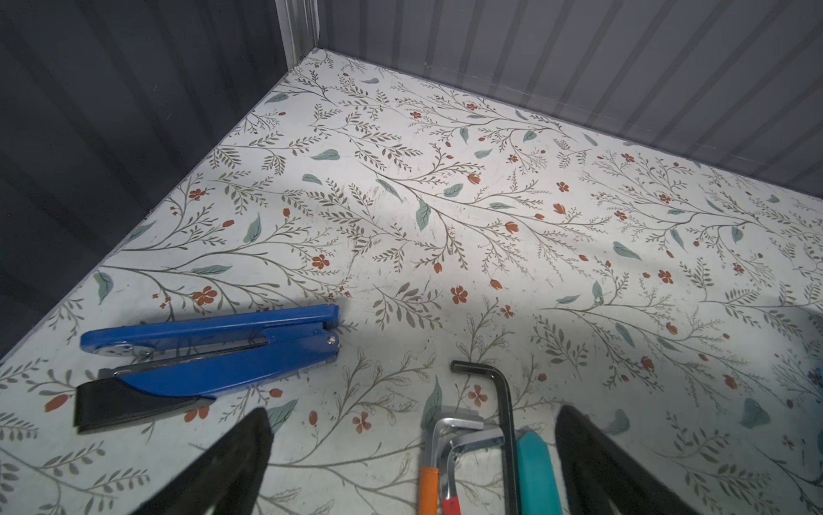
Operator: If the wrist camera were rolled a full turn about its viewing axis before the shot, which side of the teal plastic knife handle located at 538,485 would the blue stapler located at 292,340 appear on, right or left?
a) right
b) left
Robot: b
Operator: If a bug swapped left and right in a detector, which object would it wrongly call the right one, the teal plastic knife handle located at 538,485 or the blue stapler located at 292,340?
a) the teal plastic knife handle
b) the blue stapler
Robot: b
